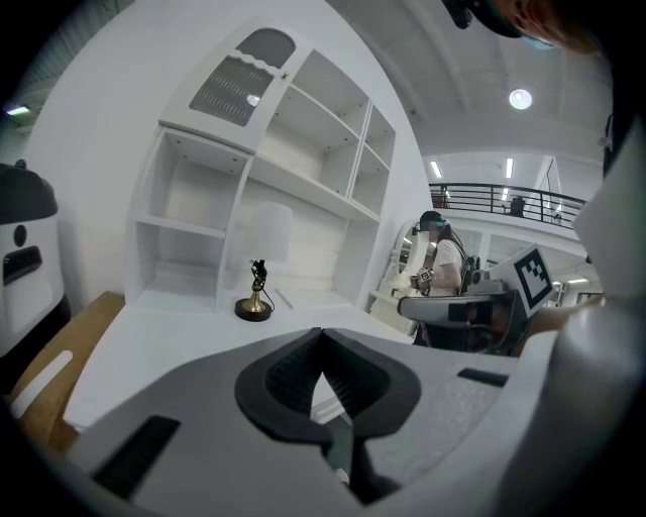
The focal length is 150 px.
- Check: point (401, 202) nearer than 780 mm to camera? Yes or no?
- No
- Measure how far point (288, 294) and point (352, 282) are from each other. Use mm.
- Roughly 384 mm in a straight line.
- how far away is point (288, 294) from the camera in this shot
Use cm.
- It's roughly 73.7 cm from the lens.
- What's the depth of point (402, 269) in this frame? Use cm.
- Maybe 156.7 cm.
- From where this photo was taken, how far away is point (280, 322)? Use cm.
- About 49.8 cm.
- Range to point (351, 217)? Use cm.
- Point (351, 217) sits about 88.4 cm away.
